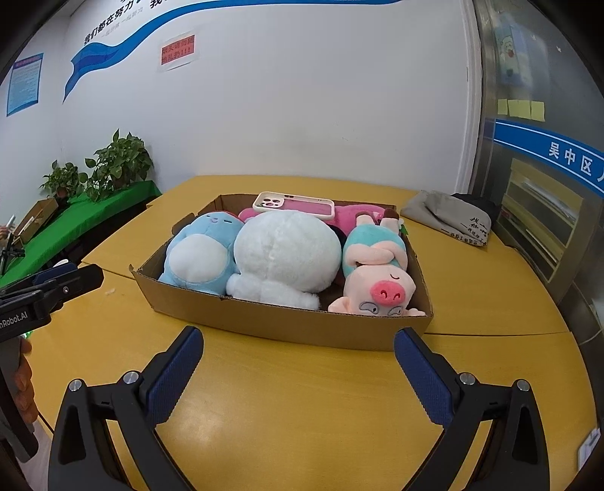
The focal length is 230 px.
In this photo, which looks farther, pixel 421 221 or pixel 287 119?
pixel 287 119

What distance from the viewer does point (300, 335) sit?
1.001 ft

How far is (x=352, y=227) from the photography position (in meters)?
0.387

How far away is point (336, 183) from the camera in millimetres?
940

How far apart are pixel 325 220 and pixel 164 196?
2.582 ft

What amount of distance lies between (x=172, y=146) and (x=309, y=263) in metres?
1.163

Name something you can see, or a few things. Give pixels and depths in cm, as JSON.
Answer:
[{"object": "box", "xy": [287, 321], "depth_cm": 28.8}, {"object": "plush toys", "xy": [287, 257], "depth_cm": 30.8}, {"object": "yellow table", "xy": [302, 397], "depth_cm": 25.0}]

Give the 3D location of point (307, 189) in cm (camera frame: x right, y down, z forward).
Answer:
(2.4, -26.7, 85.6)

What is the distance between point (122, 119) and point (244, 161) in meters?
0.929

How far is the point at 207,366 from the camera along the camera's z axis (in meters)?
0.276

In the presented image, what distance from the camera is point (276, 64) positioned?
0.721m

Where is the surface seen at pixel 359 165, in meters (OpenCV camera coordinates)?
(0.252, -0.408, 0.929)

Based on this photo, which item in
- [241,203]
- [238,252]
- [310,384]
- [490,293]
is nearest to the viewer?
[310,384]

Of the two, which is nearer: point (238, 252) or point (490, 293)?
point (238, 252)

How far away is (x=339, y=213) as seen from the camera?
16.37 inches

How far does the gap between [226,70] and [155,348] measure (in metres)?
1.100

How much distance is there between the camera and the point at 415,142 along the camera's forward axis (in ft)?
2.658

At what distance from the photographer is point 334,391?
25.7 cm
